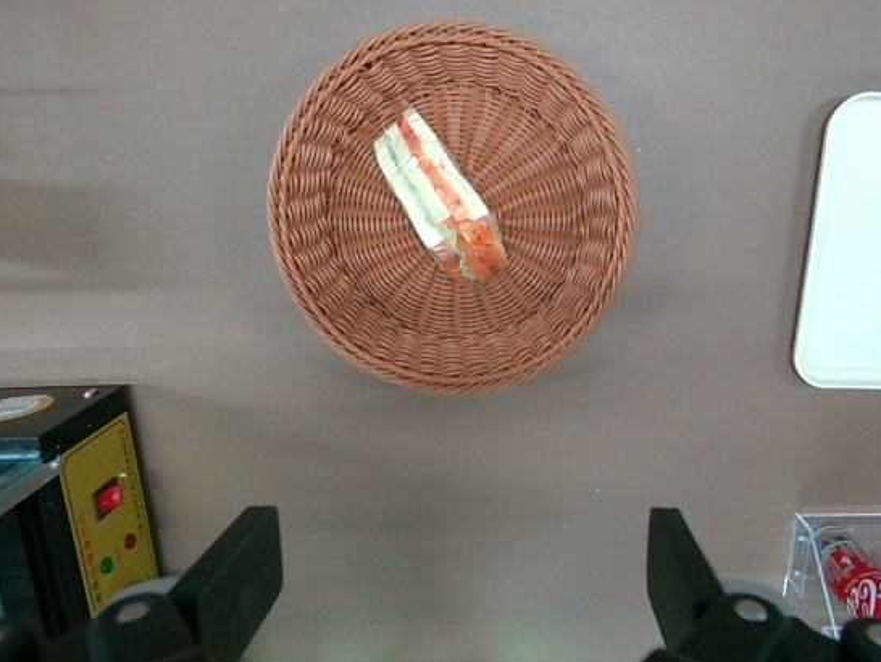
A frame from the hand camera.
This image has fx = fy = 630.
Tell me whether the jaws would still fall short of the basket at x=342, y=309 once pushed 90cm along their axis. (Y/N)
N.
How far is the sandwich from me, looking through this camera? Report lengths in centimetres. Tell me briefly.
44.0cm.
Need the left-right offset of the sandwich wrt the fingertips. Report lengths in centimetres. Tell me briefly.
4.0cm to the left, roughly.
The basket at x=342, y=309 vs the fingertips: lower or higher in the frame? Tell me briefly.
In the frame, the basket at x=342, y=309 appears higher than the fingertips.
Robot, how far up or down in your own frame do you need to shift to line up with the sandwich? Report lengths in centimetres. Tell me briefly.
Roughly 8.9cm up.
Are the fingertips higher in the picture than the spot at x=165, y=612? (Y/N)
Y.
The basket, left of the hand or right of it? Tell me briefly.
My answer: left.
